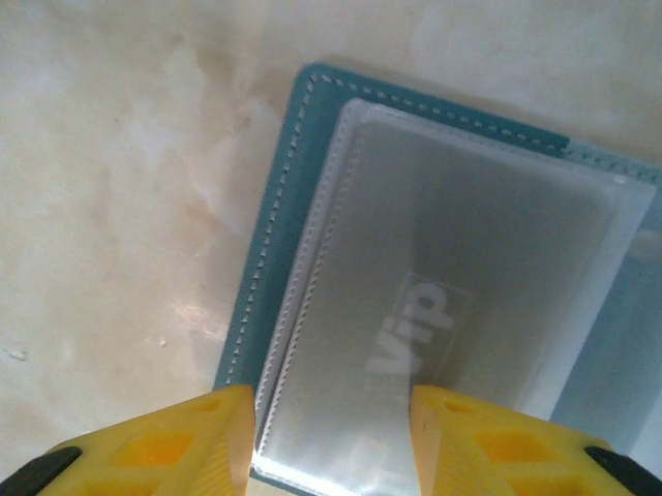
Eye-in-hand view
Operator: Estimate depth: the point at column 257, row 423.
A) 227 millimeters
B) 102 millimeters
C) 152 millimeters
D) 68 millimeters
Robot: B
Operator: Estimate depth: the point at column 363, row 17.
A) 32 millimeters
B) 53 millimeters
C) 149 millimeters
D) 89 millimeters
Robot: D
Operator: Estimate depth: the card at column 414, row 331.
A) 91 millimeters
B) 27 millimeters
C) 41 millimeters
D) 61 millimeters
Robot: A
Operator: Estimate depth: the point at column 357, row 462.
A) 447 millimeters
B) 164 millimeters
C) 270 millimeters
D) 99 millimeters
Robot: D
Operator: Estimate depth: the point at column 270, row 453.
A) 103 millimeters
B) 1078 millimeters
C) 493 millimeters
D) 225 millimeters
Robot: A
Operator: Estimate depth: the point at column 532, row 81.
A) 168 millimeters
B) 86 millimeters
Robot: B
